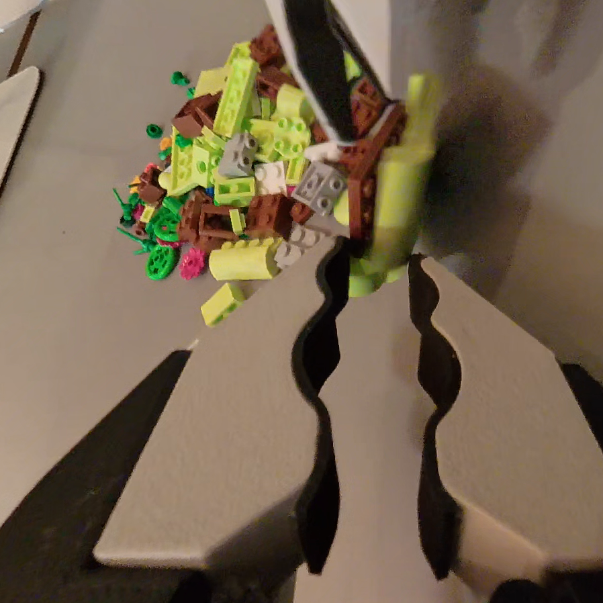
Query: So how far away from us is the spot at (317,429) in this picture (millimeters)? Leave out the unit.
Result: 81
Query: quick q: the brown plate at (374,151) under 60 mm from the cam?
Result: Nope
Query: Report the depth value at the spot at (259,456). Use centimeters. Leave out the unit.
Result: 7.8
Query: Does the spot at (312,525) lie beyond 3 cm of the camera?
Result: Yep
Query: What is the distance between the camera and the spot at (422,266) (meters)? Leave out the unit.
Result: 0.120
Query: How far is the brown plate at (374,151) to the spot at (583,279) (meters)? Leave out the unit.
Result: 0.065
